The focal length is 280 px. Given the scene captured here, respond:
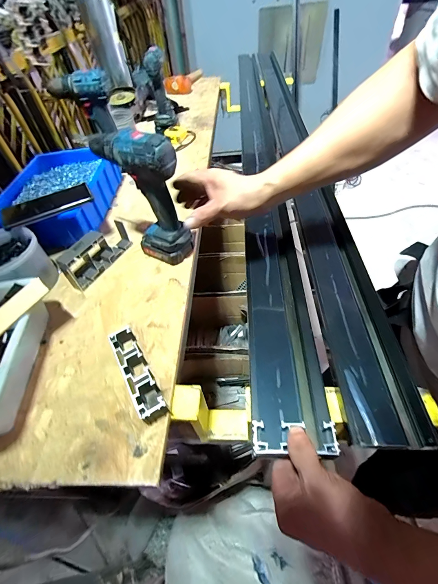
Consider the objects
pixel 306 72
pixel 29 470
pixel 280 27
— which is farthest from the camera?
pixel 306 72

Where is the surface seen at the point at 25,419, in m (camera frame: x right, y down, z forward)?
(-0.254, 0.167, 0.368)

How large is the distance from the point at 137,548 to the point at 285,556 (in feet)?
1.724

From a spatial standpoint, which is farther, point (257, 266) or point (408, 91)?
point (257, 266)

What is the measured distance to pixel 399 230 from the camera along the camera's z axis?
1998mm

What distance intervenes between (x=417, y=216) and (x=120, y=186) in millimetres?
2035

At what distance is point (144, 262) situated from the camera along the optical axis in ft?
1.788

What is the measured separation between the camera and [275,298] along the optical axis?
1.510 ft

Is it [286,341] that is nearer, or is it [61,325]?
[286,341]

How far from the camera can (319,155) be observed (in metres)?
0.386

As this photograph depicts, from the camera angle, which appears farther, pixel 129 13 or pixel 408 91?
pixel 129 13

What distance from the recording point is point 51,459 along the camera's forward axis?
33.6 cm

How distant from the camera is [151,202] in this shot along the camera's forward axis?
0.475 meters

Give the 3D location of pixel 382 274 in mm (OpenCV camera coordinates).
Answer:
(1146, -122, 1971)

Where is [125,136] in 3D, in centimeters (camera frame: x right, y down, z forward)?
(-13.5, -22.4, 40.5)

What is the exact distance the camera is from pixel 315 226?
0.551m

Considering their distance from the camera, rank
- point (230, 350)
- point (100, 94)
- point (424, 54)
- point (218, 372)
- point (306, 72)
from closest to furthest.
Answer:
point (424, 54) → point (100, 94) → point (230, 350) → point (218, 372) → point (306, 72)

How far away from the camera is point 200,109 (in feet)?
3.543

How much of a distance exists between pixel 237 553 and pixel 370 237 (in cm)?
202.5

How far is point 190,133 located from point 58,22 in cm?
70.9

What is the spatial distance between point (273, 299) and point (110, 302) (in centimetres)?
28.0

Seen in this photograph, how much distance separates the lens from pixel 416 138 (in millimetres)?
366

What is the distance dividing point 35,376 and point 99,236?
0.861 ft
